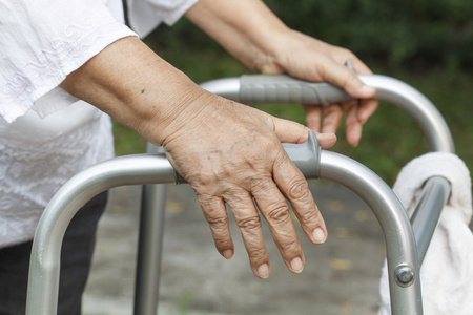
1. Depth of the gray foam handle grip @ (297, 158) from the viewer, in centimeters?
86.6
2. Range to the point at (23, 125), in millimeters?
965
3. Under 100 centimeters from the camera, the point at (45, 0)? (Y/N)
Y
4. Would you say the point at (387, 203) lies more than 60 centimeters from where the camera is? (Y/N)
Y
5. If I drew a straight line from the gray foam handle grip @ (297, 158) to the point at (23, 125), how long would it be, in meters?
0.272
